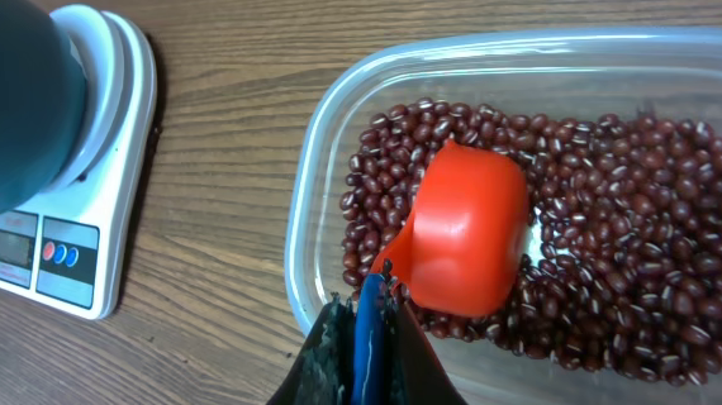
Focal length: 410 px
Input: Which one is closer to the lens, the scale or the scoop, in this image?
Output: scoop
